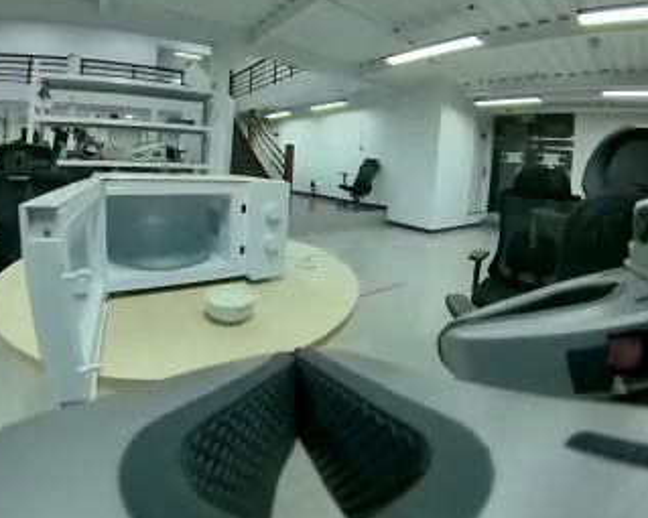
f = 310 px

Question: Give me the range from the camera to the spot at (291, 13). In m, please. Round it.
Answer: 2.8 m

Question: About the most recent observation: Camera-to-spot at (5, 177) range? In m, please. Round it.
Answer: 1.0 m

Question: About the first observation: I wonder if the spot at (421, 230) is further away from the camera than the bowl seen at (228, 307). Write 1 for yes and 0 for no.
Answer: 1

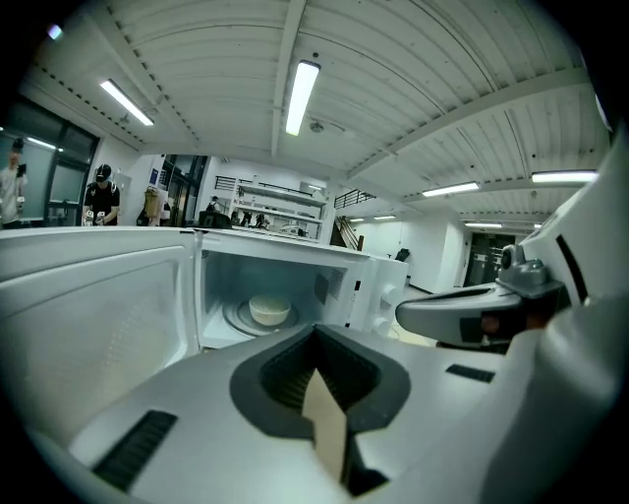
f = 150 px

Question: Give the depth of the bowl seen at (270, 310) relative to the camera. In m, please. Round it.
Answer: 0.3 m

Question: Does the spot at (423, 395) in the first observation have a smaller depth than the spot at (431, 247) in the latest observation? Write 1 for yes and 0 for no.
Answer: 1

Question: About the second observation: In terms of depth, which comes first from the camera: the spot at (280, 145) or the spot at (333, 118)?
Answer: The spot at (333, 118)

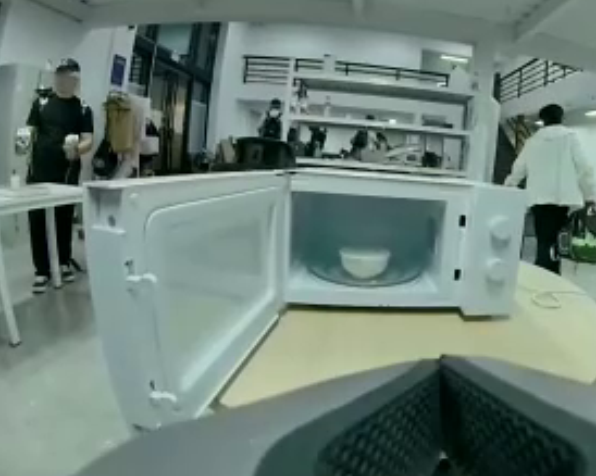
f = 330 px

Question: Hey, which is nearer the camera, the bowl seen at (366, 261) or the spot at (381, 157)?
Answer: The bowl seen at (366, 261)

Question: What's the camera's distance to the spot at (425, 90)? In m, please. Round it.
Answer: 3.0 m

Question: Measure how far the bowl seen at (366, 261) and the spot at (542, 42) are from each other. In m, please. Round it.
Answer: 4.3 m

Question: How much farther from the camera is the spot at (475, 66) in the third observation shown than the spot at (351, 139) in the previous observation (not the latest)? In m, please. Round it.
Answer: 0.9 m

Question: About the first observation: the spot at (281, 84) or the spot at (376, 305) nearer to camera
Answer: The spot at (376, 305)

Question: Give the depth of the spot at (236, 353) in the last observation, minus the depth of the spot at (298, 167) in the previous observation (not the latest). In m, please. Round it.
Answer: -2.9 m

